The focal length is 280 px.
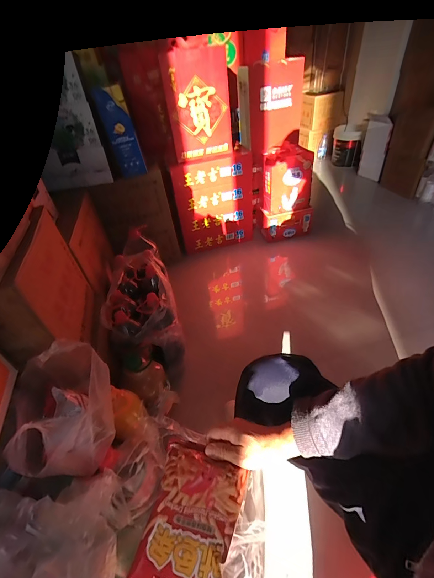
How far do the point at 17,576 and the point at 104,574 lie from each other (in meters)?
0.157

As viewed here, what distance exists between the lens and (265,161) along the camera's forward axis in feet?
4.566

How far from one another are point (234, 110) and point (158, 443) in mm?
1655

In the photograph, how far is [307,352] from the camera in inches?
41.28

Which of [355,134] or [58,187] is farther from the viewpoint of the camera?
[355,134]

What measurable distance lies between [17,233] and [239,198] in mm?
1119

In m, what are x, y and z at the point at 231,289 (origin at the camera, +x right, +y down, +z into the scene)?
(0.100, 0.006, 1.914)

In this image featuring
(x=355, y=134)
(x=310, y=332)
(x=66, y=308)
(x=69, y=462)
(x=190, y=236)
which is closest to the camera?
(x=69, y=462)

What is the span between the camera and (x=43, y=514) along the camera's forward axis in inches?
16.95

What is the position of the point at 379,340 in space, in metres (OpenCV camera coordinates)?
(0.614, 0.195, 1.044)

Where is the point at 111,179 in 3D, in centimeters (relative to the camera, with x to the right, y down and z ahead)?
(-45.3, -46.8, 118.3)

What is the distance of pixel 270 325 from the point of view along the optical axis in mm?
1196

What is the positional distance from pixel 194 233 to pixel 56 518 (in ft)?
4.281

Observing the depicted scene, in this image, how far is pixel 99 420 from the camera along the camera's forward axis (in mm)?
524

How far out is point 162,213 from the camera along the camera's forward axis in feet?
4.416

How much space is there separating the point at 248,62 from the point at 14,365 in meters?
1.690

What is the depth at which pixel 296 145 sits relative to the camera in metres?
1.392

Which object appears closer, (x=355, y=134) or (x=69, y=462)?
(x=69, y=462)

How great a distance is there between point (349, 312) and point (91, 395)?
0.985 meters

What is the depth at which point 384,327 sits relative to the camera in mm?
1085

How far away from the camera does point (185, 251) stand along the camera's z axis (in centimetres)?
161.8

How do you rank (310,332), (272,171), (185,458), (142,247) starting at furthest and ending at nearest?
(272,171), (142,247), (310,332), (185,458)

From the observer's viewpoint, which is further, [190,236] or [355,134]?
[355,134]
